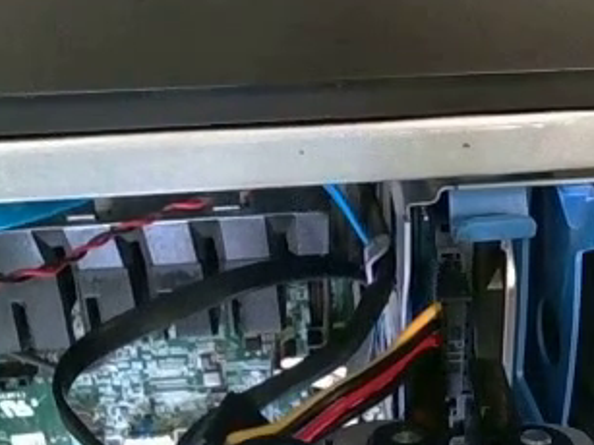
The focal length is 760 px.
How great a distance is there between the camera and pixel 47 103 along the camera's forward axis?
0.127 meters

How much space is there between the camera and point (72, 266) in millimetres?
225

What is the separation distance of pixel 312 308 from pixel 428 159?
19.3 centimetres

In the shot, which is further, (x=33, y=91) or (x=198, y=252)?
(x=198, y=252)

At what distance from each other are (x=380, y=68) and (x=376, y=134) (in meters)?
0.012

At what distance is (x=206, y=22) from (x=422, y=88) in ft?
0.121

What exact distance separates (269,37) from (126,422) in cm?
25.7

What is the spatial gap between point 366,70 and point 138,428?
25.9cm

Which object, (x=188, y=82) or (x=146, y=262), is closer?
(x=188, y=82)

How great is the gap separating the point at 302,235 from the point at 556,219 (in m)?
0.070

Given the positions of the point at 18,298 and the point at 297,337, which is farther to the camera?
the point at 297,337

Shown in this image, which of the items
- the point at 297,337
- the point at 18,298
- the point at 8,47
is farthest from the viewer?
the point at 297,337

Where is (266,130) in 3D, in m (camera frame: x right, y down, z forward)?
(-0.005, -0.016, 0.129)

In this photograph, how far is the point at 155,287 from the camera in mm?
230

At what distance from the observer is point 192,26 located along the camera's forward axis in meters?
0.121

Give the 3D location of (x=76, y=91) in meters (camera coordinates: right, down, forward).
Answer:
(-0.035, -0.021, 0.125)

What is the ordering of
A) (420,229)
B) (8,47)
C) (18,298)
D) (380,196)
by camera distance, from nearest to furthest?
(8,47)
(420,229)
(380,196)
(18,298)

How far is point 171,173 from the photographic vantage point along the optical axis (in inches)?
5.20

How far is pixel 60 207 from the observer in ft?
0.476

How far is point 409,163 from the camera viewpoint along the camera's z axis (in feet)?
0.431

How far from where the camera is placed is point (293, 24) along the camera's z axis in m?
0.121

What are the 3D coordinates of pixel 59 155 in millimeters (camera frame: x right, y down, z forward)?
(-39, -11, 131)

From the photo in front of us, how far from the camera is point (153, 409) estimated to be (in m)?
0.339
